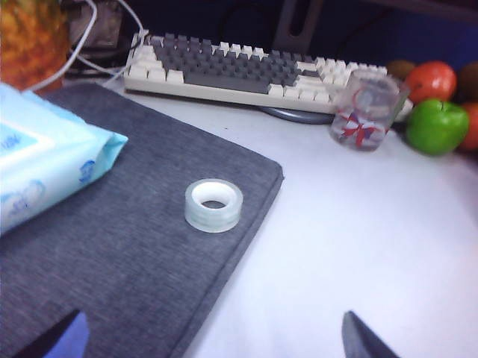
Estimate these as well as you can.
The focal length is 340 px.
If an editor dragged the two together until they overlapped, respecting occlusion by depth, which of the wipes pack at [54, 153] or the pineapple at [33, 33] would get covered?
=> the pineapple
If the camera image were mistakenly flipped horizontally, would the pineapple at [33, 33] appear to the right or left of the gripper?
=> right
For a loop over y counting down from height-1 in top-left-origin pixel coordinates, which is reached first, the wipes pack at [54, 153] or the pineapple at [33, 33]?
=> the wipes pack
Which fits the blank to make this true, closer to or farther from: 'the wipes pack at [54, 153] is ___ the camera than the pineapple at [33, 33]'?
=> closer to
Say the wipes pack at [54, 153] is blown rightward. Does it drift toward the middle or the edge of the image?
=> the middle
